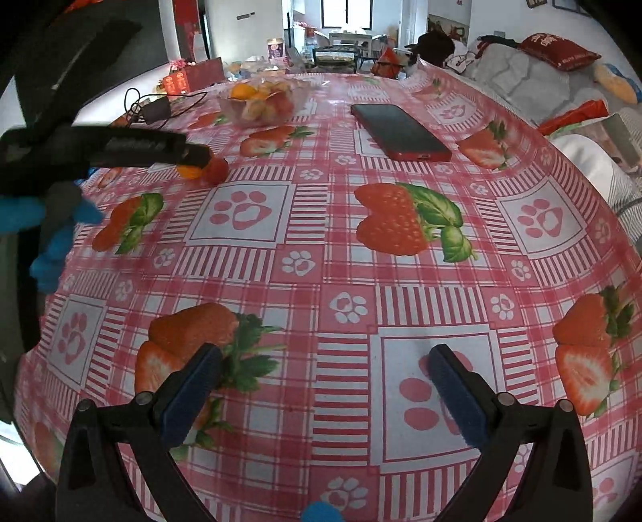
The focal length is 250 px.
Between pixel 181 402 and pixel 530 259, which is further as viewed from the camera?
pixel 530 259

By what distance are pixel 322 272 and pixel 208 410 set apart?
96 mm

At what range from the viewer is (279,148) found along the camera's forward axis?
0.749 feet

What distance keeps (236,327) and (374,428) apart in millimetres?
84

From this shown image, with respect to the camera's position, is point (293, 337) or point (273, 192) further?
point (273, 192)

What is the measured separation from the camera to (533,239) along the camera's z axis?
14.7 centimetres

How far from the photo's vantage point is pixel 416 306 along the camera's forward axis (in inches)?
5.01

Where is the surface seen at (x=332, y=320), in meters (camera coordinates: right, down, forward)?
(0.005, 0.024, 0.124)

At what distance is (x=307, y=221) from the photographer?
0.539 feet

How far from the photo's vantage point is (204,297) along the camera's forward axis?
0.431 feet

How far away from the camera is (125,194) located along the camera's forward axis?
20.6 centimetres

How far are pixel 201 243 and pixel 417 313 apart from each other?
0.471ft

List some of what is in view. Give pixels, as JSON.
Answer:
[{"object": "orange", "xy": [189, 172]}, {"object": "sofa", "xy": [533, 76]}]

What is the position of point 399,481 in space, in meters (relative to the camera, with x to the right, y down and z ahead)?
(0.033, 0.091, 0.076)

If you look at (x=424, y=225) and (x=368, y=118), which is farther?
(x=368, y=118)

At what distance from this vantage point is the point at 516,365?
0.101m

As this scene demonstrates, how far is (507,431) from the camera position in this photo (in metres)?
0.045

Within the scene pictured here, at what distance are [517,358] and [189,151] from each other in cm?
24.8
